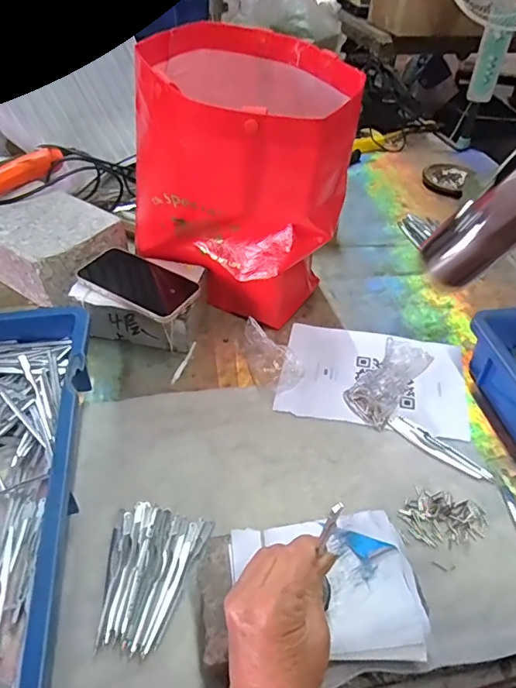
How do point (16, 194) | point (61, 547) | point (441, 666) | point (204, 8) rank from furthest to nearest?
point (204, 8)
point (16, 194)
point (61, 547)
point (441, 666)

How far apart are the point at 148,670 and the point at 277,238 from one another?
16.84 inches

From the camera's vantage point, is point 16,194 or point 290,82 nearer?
point 290,82

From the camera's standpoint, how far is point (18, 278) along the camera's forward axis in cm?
61.8

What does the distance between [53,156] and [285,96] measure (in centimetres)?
35.8

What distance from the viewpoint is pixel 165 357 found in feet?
1.905

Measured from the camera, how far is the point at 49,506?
36.6 centimetres

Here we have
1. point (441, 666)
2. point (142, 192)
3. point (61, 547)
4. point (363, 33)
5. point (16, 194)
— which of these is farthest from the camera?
point (363, 33)

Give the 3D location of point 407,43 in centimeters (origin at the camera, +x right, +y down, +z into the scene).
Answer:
(42.6, -85.9, 136.7)

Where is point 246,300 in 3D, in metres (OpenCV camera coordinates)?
(-0.014, -0.055, 0.602)

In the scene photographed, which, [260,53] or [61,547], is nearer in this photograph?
[61,547]

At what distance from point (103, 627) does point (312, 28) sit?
1341 millimetres

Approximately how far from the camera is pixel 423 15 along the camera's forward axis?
1.283m

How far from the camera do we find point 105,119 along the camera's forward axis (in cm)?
79.3

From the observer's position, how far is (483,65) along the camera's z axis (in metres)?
1.227

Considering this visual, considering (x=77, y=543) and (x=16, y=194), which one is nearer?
(x=77, y=543)

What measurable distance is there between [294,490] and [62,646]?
22.4 centimetres

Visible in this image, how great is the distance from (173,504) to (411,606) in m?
0.215

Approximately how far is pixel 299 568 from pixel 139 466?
0.231 meters

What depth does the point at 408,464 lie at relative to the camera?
482 millimetres

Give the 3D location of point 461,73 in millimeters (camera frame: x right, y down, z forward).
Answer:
(865, -1152, 2036)

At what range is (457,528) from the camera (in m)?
0.435

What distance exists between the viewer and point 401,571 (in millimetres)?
363
